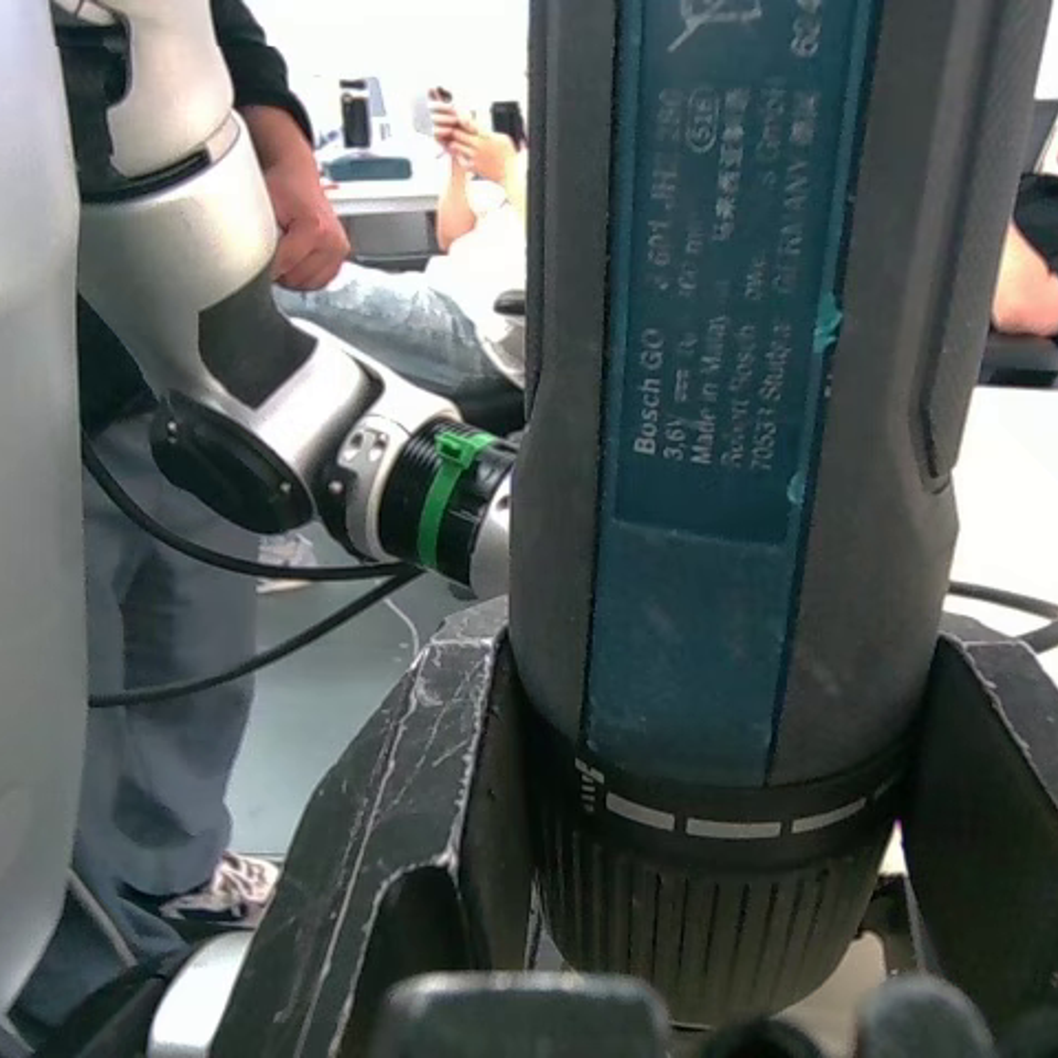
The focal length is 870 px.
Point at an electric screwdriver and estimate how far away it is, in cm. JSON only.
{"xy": [770, 188], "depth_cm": 5.7}
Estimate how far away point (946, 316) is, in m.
0.06
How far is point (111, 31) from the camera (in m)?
0.22
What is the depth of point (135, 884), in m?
0.90
